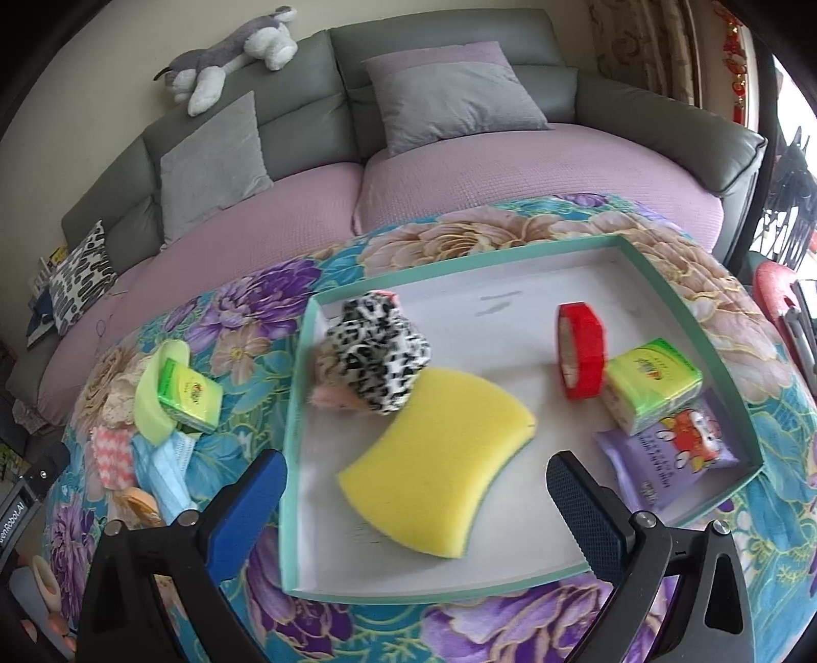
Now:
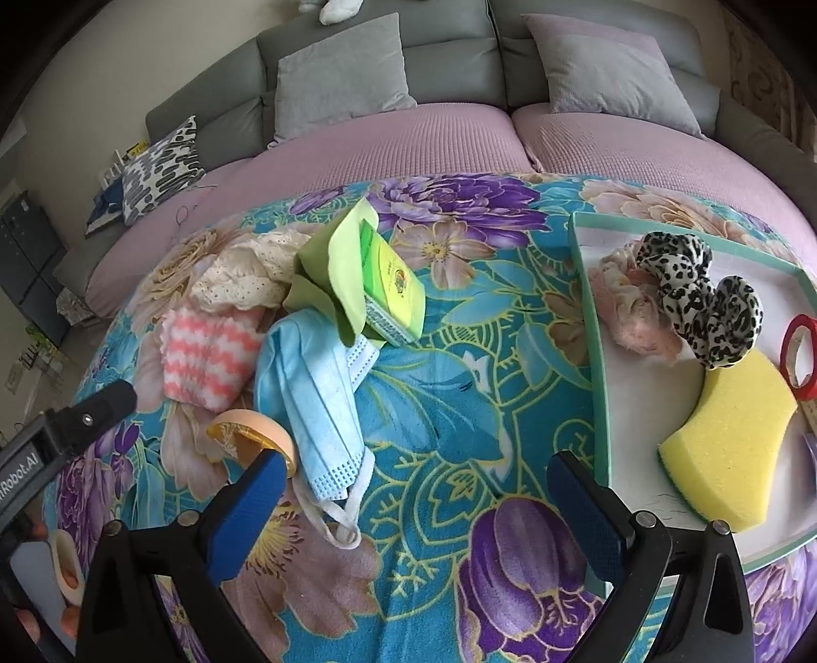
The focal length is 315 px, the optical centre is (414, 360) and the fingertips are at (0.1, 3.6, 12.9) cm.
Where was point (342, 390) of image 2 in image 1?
[171, 470]
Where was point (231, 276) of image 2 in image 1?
[122, 399]
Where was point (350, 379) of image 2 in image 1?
[178, 461]
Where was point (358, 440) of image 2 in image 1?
[185, 498]
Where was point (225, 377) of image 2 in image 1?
[128, 468]
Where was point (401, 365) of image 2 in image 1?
[210, 447]
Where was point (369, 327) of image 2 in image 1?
[186, 426]
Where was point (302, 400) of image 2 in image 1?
[153, 479]
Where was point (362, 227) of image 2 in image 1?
[163, 367]
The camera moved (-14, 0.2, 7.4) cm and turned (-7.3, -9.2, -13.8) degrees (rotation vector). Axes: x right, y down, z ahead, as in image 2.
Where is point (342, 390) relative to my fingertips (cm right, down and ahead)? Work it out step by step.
Same point in image 1: (171, 470)
Lens distortion: too large to triangulate
Depth by eye ≈ 14.5 cm
Right of the camera = (x − centre x) × depth ÷ focal length = (342 − 414) × 14.5 ÷ 315 = -3.3 cm
Down from the camera = (y − centre y) × depth ÷ focal length = (390 − 360) × 14.5 ÷ 315 = 1.4 cm
Offset = (right, down, depth) − fingertips = (-3.3, 1.4, 14.5) − (0.1, 3.6, 12.9) = (-3.4, -2.2, 1.6) cm
Between the fingers? no
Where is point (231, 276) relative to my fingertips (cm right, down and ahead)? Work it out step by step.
Same point in image 1: (122, 399)
Lens distortion: too large to triangulate
Depth by eye ≈ 20.8 cm
Right of the camera ≈ -14.2 cm
Down from the camera ≈ -6.5 cm
Offset = (right, down, depth) − fingertips = (-14.2, -6.5, 20.8) − (0.1, 3.6, 12.9) = (-14.3, -10.1, 7.9) cm
Between the fingers? no
